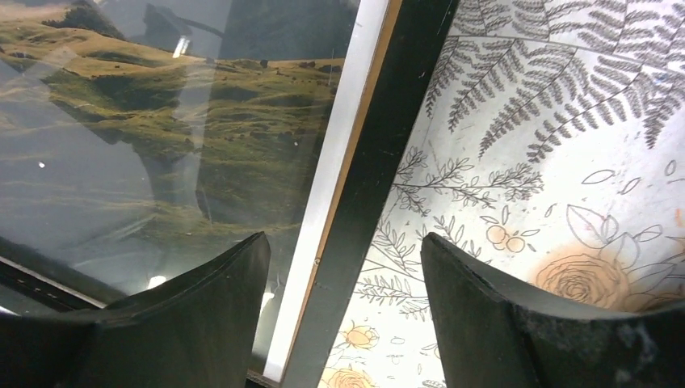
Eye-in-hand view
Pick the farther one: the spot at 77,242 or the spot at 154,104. the spot at 77,242
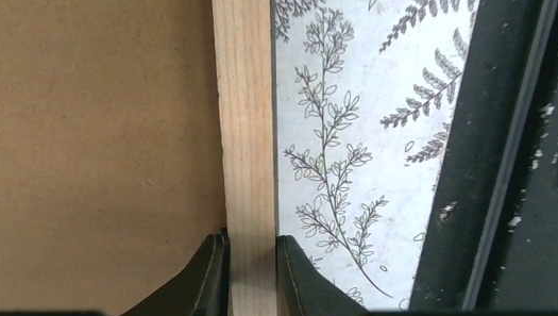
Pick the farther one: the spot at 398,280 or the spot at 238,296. the spot at 398,280
